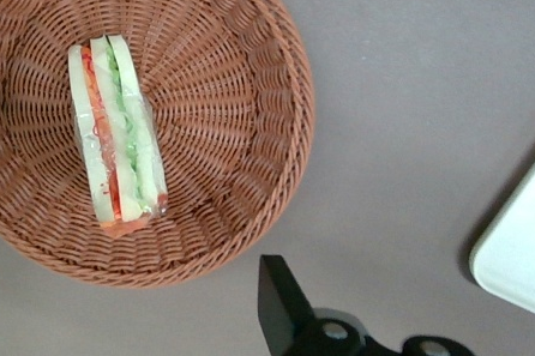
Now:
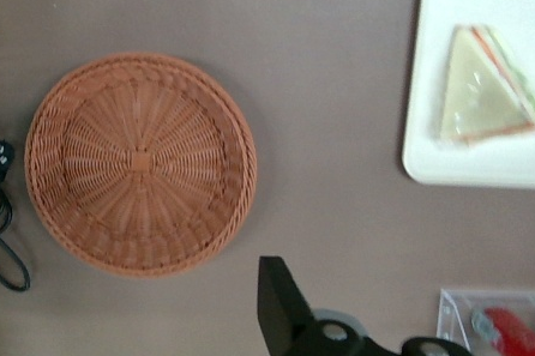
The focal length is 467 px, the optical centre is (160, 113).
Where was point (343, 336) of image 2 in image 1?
on the gripper
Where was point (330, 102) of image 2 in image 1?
[421, 137]
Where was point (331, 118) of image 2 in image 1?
[412, 159]
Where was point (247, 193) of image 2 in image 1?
[265, 219]
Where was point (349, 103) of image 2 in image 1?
[445, 150]
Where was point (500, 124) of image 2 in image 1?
out of view
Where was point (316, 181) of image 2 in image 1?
[348, 233]
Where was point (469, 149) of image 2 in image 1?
out of view
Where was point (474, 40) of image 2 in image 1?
out of view
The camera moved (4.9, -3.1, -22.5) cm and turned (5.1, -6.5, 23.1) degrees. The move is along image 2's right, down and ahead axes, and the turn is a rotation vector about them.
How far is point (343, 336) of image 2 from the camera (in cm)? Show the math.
In image 1: it moves with the camera, so can't triangulate
Depth by eye ~ 10.1 cm
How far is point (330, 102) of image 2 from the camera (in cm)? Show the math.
In image 1: (421, 137)
Lens distortion: small
Corrected for the turn = (421, 137) rotated by (-5.1, 6.5, -23.1) degrees = (490, 58)
Shift in x = 490 - 330 = 160 px
Pixels from centre = 490 - 160 = 330 px
Depth = (focal length * move right - pixels from centre * move ahead) / shift = (467 * 4.9 - 330 * (-22.5)) / 160 = (2288.3 - (-7425)) / 160 = 9713.3 / 160 = 60.7 cm
